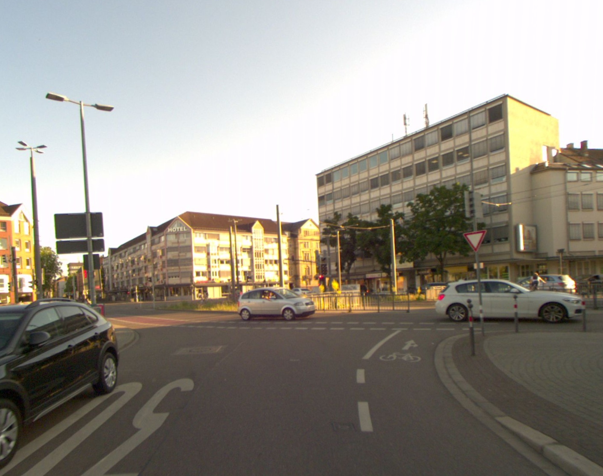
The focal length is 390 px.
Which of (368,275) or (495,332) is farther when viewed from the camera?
(368,275)

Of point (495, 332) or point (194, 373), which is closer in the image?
point (194, 373)

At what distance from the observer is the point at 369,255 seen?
57.1m

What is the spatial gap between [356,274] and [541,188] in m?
23.0

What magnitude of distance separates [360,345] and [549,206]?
4121 cm

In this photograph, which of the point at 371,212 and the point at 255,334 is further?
the point at 371,212

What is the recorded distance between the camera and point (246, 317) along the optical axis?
1808 cm

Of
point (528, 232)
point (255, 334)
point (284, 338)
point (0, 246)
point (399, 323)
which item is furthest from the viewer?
point (0, 246)

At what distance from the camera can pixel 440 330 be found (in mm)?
12418

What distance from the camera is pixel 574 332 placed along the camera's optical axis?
1119 cm

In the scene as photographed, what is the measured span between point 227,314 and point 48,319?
19.2 meters

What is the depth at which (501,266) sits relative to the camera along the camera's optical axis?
46.6m

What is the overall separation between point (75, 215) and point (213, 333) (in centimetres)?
681

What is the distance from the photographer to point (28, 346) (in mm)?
5301

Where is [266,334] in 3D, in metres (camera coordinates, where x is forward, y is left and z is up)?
(12.62, 1.21, -3.23)

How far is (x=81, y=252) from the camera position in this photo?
46.4ft

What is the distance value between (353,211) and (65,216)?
1878 inches

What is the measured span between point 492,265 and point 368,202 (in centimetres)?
1925

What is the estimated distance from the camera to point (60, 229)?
1408 centimetres

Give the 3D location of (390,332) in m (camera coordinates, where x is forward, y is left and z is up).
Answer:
(12.41, -2.80, -3.03)

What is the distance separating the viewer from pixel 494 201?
4309 cm

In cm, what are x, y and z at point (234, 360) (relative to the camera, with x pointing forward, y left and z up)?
(832, 151, -272)

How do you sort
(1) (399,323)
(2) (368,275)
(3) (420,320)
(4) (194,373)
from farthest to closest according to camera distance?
(2) (368,275) > (3) (420,320) > (1) (399,323) > (4) (194,373)
